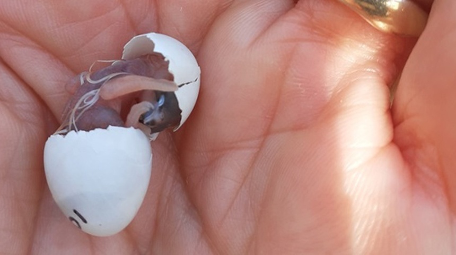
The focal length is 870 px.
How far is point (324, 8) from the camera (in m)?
0.146
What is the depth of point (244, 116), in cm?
14.5
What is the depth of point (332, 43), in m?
0.145
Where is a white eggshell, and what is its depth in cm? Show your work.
Location: (99, 176)
Edge pixels: (91, 130), (108, 235)
Size in the image = sqrt((108 - 91)^2 + (235 - 130)^2) = 106 px
Actual size ≈ 1.6 cm
Depth = focal length * actual size / size in the image = 870 * 1.6 / 106 = 13.1 cm
